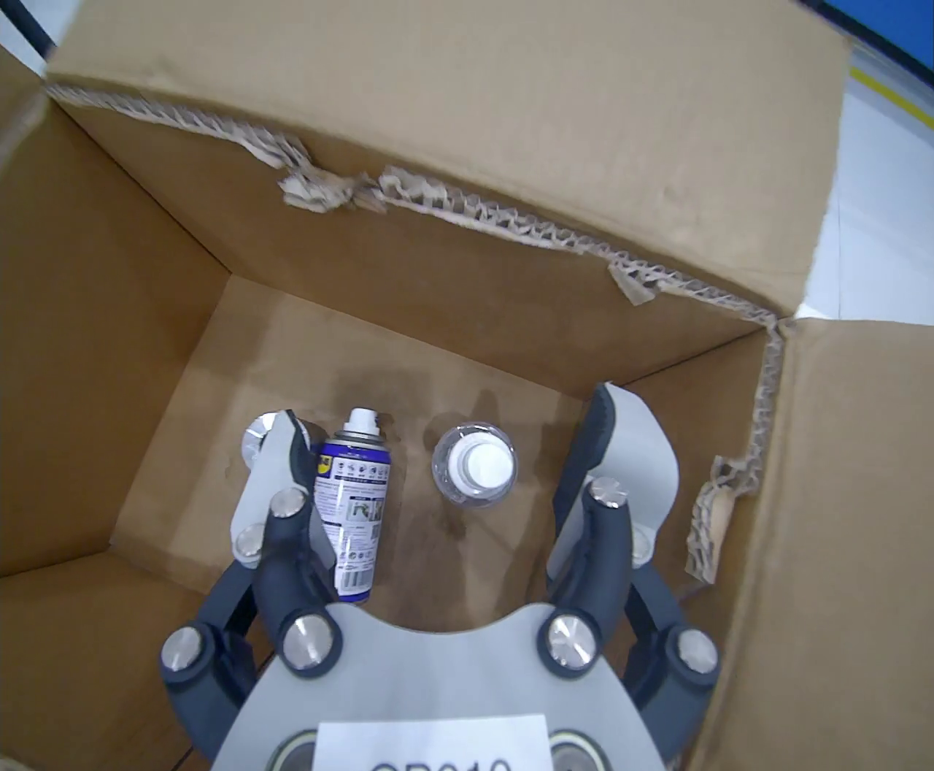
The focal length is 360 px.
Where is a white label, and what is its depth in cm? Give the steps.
Pixel: (435, 745)
Endpoints: (316, 742), (549, 742)
Span in pixels = 549 - 316 = 233 px
Actual span ≈ 3.2 cm
Distance from the camera = focal length · actual span / span in pixels = 360 · 3.2 / 233 = 4.9 cm
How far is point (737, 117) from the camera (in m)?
0.112
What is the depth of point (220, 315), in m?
0.256
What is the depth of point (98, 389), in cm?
18.3
